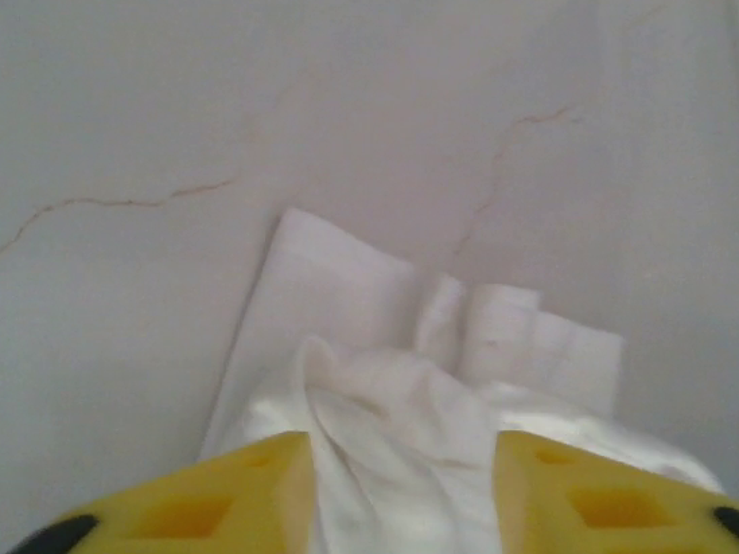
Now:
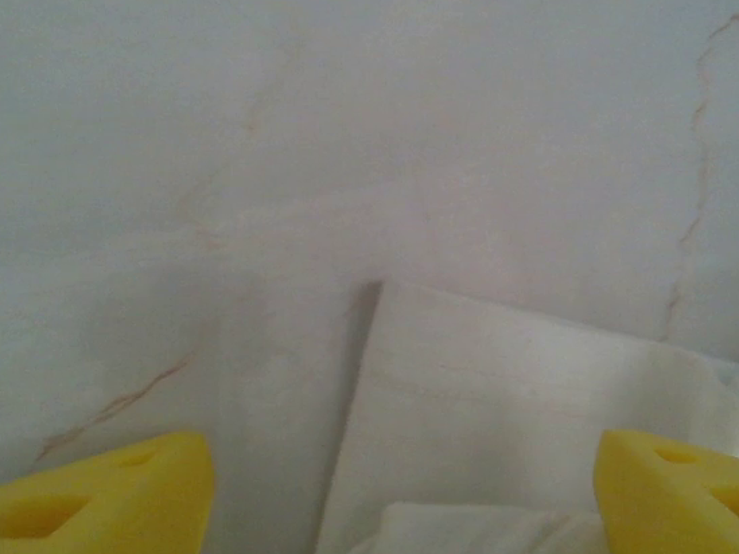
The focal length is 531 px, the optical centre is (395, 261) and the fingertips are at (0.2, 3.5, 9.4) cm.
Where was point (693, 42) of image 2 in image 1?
[502, 123]
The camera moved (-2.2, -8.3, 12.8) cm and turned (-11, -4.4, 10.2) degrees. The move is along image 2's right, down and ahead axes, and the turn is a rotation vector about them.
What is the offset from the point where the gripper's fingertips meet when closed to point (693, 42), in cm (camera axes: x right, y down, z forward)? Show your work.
In image 1: (502, 123)
Lens distortion: small
Without the rotation = (502, 123) rotated by (11, 4.4, -10.2) degrees = (517, -19)
Parallax in x = 517 - 693 = -176 px
Pixels from centre = 517 - 395 = 122 px
Depth = (focal length × move right - pixels from centre × move ahead) / parallax = (531 × (-2.2) - 122 × 12.8) / (-176) = (-1168.2 - 1561.6) / (-176) = -2729.8 / (-176) = 15.5 cm
Right of the camera = (x - centre x) × depth / focal length = (693 - 395) × 15.5 / 531 = 8.7 cm
Down from the camera = (y - centre y) × depth / focal length = (42 - 261) × 15.5 / 531 = -6.4 cm
Offset = (right, down, depth) - fingertips = (8.7, -6.4, 15.5) - (0.2, 3.5, 9.4) = (8.5, -9.9, 6.1) cm
Between the fingers? no
